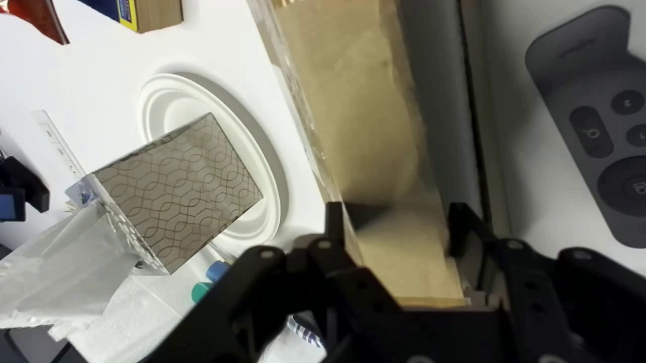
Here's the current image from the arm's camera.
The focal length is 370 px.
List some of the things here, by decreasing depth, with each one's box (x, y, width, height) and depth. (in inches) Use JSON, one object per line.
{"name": "black electronic device", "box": [0, 156, 50, 65], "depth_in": 38.3}
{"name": "white ruler", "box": [31, 110, 54, 69], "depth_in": 28.0}
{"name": "white paper plate", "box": [138, 74, 143, 172], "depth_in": 16.8}
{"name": "patterned tissue box", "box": [80, 114, 182, 159], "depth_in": 13.7}
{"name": "white tissue", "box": [0, 203, 139, 135], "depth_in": 12.6}
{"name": "gray remote control", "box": [525, 6, 121, 242], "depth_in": 7.6}

